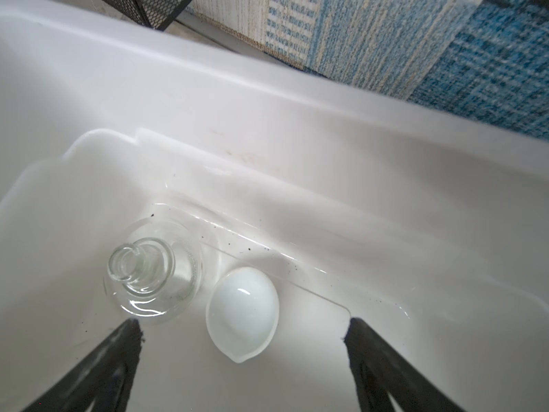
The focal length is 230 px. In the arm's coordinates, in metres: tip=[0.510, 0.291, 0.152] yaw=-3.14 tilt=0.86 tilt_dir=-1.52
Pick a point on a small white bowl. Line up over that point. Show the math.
Small white bowl: pixel (244, 302)
Where the gripper would land: (248, 318)
Gap right in the image ≈ -0.004 m
Gap up in the image ≈ 0.012 m
Image right, in the arm's axes = (cos(yaw), sin(yaw)) = (cos(-3.14), sin(-3.14)) = (-1.000, -0.002)
Image up, in the arm's axes = (-sin(yaw), cos(yaw)) = (0.002, -1.000)
Move = gap right * image right + gap up * image up = -0.004 * (-1.000, -0.002) + 0.012 * (0.002, -1.000) = (0.004, -0.012) m
Target = tip + move = (0.510, 0.291) + (0.004, -0.012) = (0.514, 0.279) m
Distance to move = sqrt(0.004^2 + (-0.012)^2) = 0.013 m
Lined up before the move (within 0.02 m)? 0.013 < 0.02, so yes
